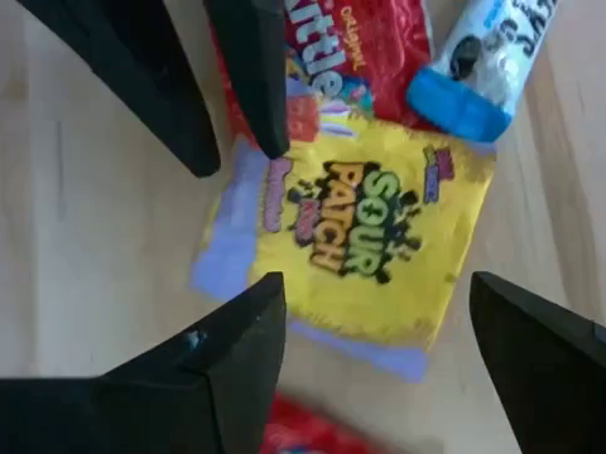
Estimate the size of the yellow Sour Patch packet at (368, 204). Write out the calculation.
Physical size ≈ 6.8 cm
Edge pixels: (327, 330), (395, 124)
Size in the image = √((395 − 327)² + (330 − 124)²) = 217 px
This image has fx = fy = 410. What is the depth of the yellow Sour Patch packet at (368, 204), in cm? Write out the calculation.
Distance from the camera = focal length × physical size ÷ size in the image = 410 × 6.8 ÷ 217 = 12.8 cm
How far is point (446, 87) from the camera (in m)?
0.122
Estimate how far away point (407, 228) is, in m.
0.122
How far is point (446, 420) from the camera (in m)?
0.125
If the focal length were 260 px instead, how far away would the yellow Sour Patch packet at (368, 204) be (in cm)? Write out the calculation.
Distance from the camera = focal length × physical size ÷ size in the image = 260 × 6.8 ÷ 217 = 8.1 cm
